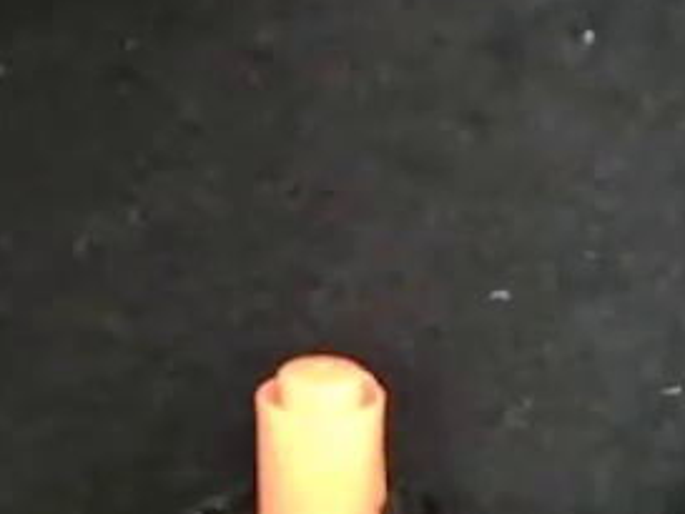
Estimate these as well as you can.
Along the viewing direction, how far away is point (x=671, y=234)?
~11.1 centimetres
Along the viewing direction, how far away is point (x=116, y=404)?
~11.7 centimetres
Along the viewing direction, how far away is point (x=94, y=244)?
~11.3 centimetres
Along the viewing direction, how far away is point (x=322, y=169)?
~11.0 centimetres
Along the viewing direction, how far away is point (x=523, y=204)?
~11.1 centimetres
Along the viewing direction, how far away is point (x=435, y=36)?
~10.7 centimetres
